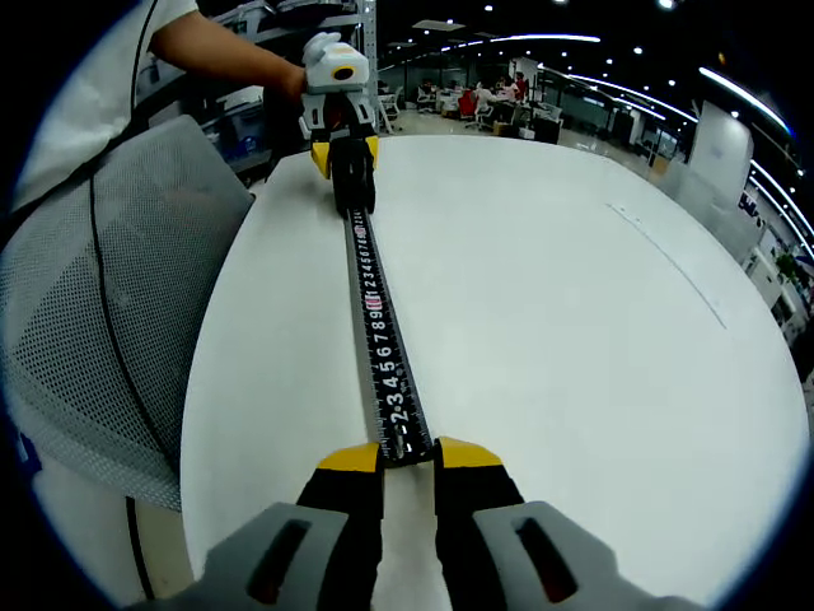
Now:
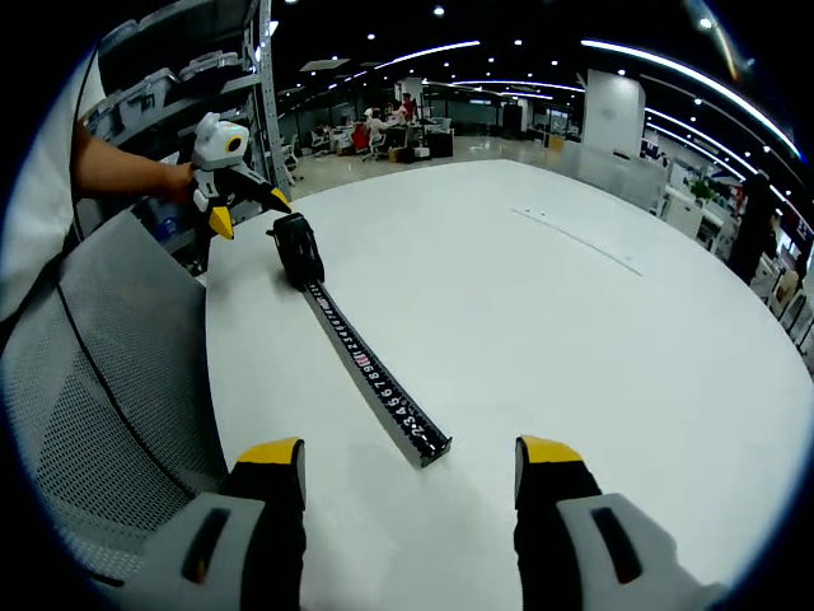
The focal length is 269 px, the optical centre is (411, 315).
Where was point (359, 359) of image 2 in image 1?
[370, 300]
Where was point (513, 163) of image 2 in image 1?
[617, 165]
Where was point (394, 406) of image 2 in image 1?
[385, 373]
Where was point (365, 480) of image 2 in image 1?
[312, 451]
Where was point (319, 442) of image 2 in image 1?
[285, 384]
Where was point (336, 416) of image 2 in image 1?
[316, 361]
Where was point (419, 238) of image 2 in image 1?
[496, 197]
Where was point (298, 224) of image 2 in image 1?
[356, 145]
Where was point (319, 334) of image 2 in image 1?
[342, 263]
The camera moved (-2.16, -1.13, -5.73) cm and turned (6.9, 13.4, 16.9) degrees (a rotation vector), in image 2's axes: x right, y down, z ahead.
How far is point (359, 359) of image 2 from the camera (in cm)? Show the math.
Match in image 1: (370, 300)
Lens distortion: small
Without the rotation = (370, 300) rotated by (-6.9, -13.4, -16.9) degrees = (305, 355)
Shift in x = 305 - 359 = -54 px
Pixels from centre = 305 - 411 = -106 px
Depth = (focal length × move right - pixels from centre × move ahead) / shift = (269 × (-2.16) - (-106) × (-5.73)) / (-54) = (-581.04 - 607.38) / (-54) = -1188.42 / (-54) = 22.0 cm
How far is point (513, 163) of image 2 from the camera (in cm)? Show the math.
Match in image 1: (617, 165)
Lens distortion: too large to triangulate
Depth by eye ≈ 93.7 cm
